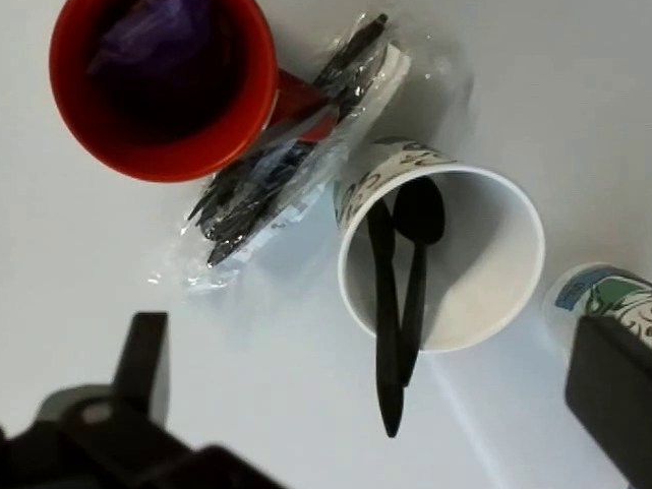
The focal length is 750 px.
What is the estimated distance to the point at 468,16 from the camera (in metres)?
0.404

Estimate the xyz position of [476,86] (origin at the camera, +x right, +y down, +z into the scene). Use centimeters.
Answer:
(8.0, -8.5, 41.9)

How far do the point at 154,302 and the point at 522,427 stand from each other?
0.847 ft

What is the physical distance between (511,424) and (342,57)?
272 millimetres

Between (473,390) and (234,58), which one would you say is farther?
(473,390)

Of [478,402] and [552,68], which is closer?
[552,68]

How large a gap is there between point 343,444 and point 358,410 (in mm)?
28

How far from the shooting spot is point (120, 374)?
12.7 centimetres

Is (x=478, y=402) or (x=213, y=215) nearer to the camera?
(x=213, y=215)

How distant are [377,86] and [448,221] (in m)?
0.079

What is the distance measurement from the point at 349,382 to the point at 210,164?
0.223 metres

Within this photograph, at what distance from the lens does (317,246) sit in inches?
17.34

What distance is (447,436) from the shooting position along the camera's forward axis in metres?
0.506

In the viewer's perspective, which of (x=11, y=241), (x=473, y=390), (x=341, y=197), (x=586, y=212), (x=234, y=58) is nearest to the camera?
(x=234, y=58)

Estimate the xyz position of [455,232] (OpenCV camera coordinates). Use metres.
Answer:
(0.066, -0.006, 0.400)

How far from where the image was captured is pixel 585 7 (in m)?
0.413

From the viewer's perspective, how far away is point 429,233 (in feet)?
1.291

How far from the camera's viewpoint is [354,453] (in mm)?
501

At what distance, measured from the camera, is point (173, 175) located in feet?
0.988

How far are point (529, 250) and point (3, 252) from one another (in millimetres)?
282

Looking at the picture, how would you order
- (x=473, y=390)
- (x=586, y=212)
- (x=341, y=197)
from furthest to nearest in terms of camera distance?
1. (x=473, y=390)
2. (x=586, y=212)
3. (x=341, y=197)

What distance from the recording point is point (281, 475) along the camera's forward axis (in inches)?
19.66

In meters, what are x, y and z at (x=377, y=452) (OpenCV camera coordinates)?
(0.034, 0.139, 0.503)
